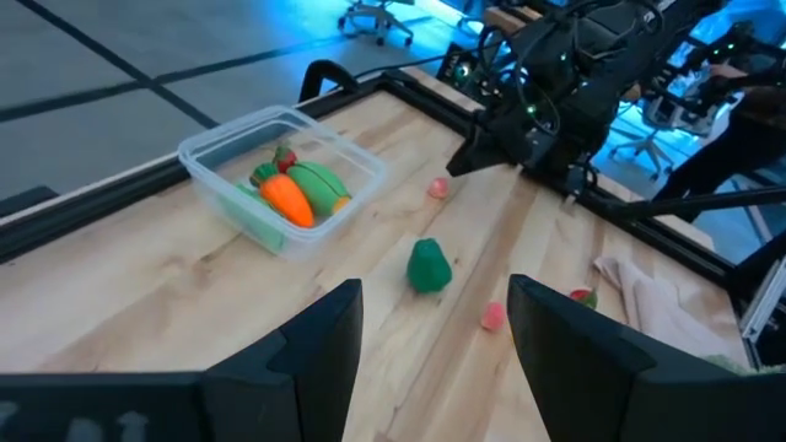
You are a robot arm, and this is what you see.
Operator: Compute the offset of the orange toy carrot from the fingertips (where they meet when closed) in the camera frame, x right, y down, z forward, in cm.
Robot: [-13.6, -5.6, 31.8]
